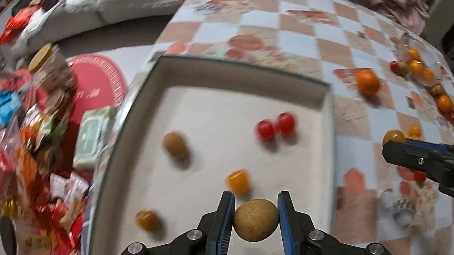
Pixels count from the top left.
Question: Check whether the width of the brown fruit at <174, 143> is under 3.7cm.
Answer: Yes.

